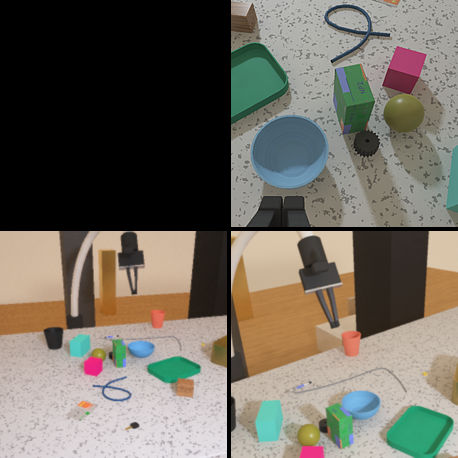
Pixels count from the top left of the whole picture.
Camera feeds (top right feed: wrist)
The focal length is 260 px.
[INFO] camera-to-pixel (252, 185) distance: 36.3 cm
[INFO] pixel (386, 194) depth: 37.4 cm
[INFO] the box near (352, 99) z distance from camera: 34.4 cm
